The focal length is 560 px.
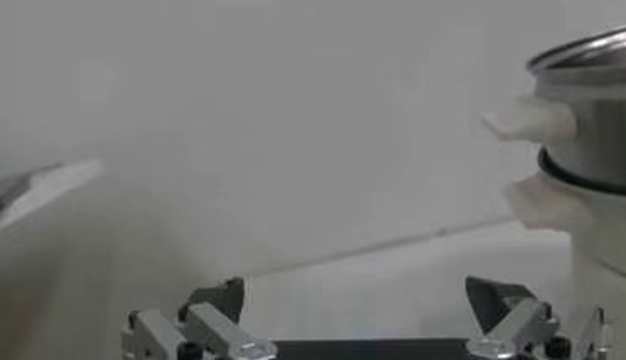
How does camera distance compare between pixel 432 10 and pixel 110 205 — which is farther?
pixel 110 205

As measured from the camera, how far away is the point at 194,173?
0.72 meters

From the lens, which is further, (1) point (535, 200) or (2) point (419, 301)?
(2) point (419, 301)

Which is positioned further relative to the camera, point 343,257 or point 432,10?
point 343,257

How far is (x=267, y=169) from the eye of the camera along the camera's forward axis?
71.3 centimetres

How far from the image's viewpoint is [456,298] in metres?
0.55

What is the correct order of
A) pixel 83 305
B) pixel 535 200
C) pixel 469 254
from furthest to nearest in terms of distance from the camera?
1. pixel 83 305
2. pixel 469 254
3. pixel 535 200

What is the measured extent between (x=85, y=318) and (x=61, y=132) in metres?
0.26

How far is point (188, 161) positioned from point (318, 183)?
0.557 feet

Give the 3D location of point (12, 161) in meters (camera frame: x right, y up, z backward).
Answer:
(-0.395, 0.025, -0.736)

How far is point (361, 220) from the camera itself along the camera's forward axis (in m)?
0.72

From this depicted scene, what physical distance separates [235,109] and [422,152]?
0.24 metres

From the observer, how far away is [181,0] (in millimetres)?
668

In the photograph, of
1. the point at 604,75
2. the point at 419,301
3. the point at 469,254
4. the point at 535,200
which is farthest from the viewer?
the point at 469,254

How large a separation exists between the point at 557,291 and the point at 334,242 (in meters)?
0.30

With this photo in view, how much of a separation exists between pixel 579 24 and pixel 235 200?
1.556 feet

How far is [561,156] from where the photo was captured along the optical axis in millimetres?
344

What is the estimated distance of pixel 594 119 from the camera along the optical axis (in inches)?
11.83

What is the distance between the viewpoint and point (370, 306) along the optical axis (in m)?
0.58

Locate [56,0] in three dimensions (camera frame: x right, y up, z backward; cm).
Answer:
(-31.7, 22.1, -68.0)

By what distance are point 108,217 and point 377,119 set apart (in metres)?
0.38

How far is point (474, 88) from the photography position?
66.7 cm

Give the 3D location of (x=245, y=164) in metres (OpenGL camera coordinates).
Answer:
(-0.086, 0.020, -0.713)
